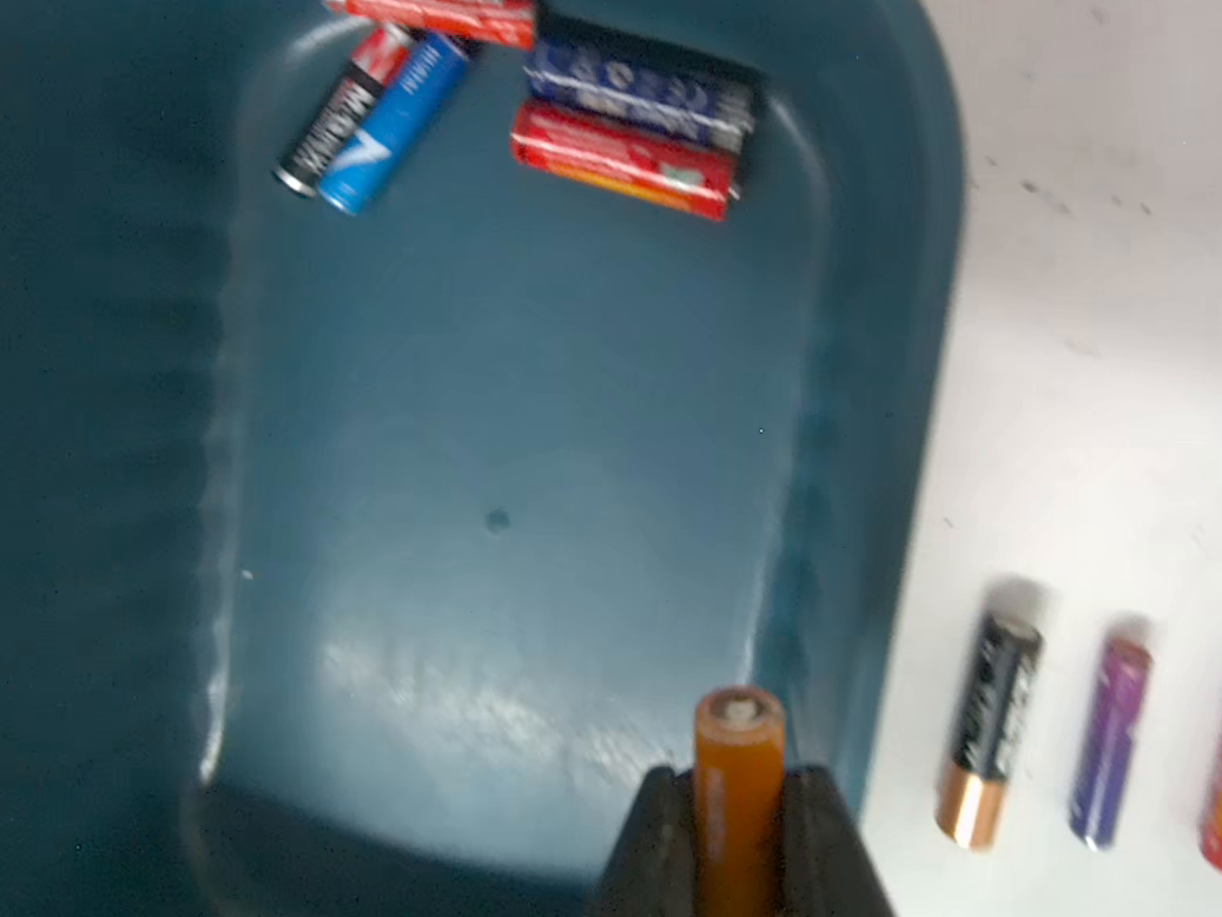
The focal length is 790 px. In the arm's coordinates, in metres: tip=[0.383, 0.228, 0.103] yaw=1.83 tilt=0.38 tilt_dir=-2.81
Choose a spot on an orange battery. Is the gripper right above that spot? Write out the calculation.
Orange battery: at (734, 833)
Going straight down, the gripper lands at: (720, 812)
Error right in the picture ≈ 0.001 m
Error up in the picture ≈ 0.004 m
Picture right, in the arm's axes = (cos(yaw), sin(yaw)) = (cos(1.83), sin(1.83)) = (-0.256, 0.967)
Picture up, in the arm's axes = (-sin(yaw), cos(yaw)) = (-0.967, -0.256)
Move = error right × picture right + error up × picture up = 0.001 × (-0.256, 0.967) + 0.004 × (-0.967, -0.256) = (-0.004, 0.000) m
Target = tip + move = (0.383, 0.228) + (-0.004, 0.000) = (0.379, 0.228) m
Length of the move = √((-0.004)² + 0.000²) = 0.004 m
Lined up (within 0.02 m)? 0.004 < 0.02, so yes
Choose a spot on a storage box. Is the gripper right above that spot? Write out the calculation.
Storage box: at (443, 453)
Going straight down, the gripper lands at: (720, 812)
Error right in the picture ≈ -0.068 m
Error up in the picture ≈ 0.022 m
Picture right, in the arm's axes = (cos(yaw), sin(yaw)) = (cos(1.83), sin(1.83)) = (-0.256, 0.967)
Picture up, in the arm's axes = (-sin(yaw), cos(yaw)) = (-0.967, -0.256)
Move = error right × picture right + error up × picture up = -0.068 × (-0.256, 0.967) + 0.022 × (-0.967, -0.256) = (-0.004, -0.071) m
Target = tip + move = (0.383, 0.228) + (-0.004, -0.071) = (0.379, 0.157) m
Length of the move = √((-0.004)² + (-0.071)²) = 0.071 m
Lined up (within 0.02 m)? 0.071 ≥ 0.02, so no
